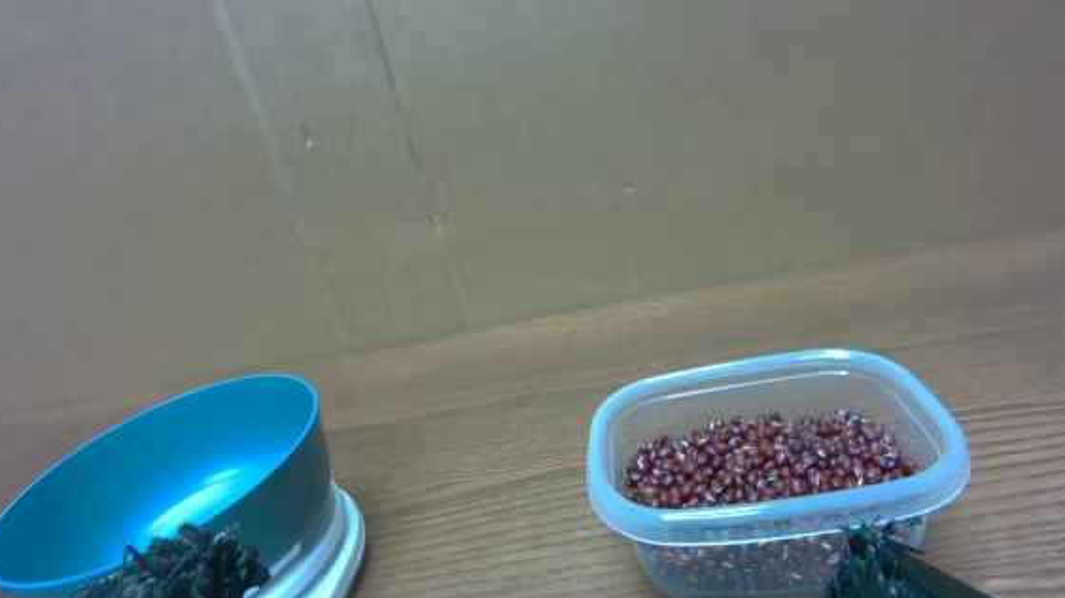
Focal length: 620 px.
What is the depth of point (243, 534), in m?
0.282
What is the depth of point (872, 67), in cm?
51.2
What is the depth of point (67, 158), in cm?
60.2
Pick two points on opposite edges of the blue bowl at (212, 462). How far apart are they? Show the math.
Actual span: about 16.7 cm
Edges: (2, 513), (326, 459)
Span in pixels = sqrt((326 - 2)^2 + (513 - 459)^2) = 328 px
